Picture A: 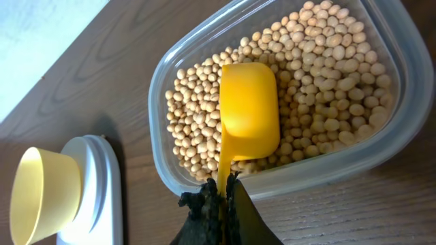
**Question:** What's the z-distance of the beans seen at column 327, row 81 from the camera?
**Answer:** 12.2 cm

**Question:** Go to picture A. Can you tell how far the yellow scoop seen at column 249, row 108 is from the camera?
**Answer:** 12.2 cm

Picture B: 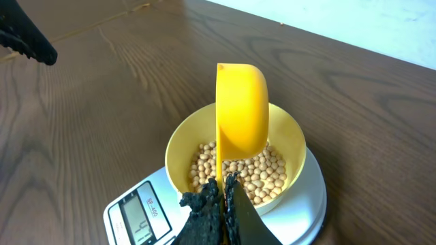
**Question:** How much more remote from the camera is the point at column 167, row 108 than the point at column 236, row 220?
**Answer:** 30.7 cm

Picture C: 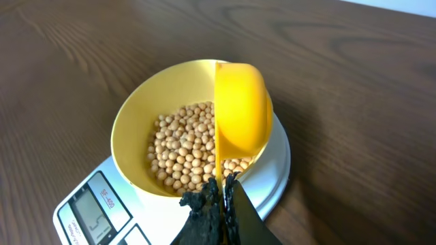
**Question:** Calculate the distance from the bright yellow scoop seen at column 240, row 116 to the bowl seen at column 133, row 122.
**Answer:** 11.1 cm

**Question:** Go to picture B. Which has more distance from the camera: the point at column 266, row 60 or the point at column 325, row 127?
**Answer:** the point at column 266, row 60

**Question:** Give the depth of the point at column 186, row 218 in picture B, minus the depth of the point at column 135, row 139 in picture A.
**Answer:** -8.7 cm

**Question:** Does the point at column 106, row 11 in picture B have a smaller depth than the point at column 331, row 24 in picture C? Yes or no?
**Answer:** no

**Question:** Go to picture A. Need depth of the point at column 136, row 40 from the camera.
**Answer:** 34.2 cm

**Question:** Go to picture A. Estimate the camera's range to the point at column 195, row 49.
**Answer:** 17.0 cm

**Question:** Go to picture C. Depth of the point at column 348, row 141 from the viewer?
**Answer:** 21.5 cm

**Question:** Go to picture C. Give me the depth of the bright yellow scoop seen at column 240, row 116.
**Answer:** 11.6 cm

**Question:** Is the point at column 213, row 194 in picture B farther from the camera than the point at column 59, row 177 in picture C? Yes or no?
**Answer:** no

